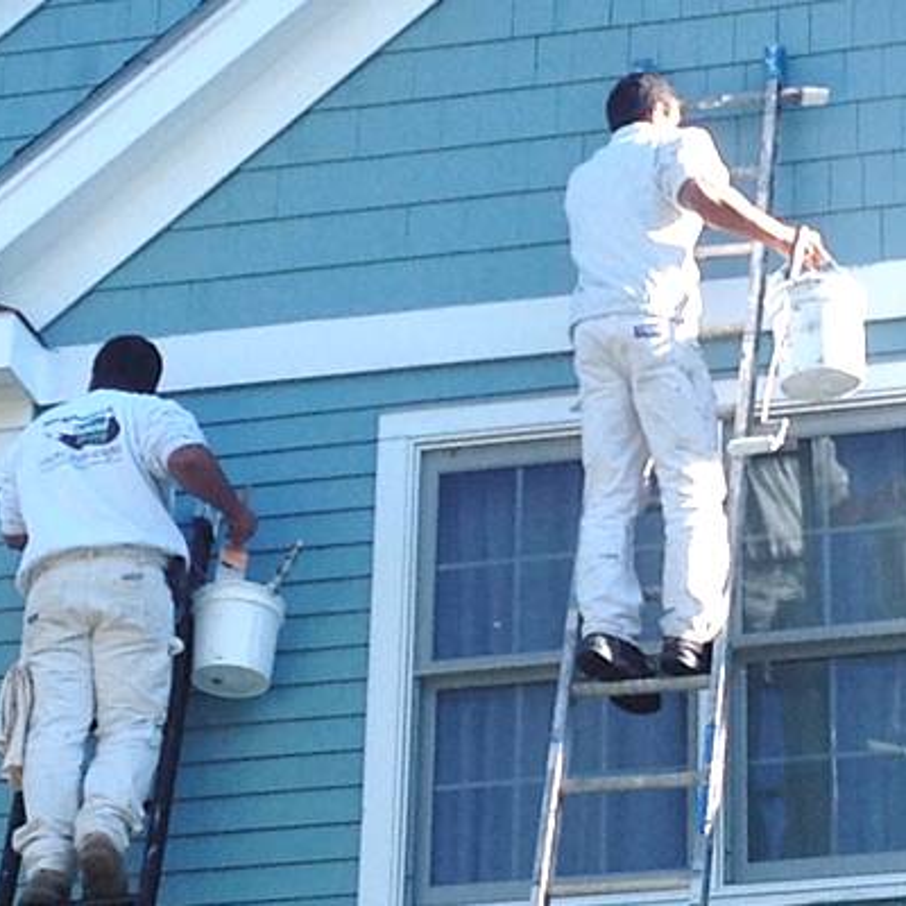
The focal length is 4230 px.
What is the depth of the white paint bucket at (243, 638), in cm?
1188.3
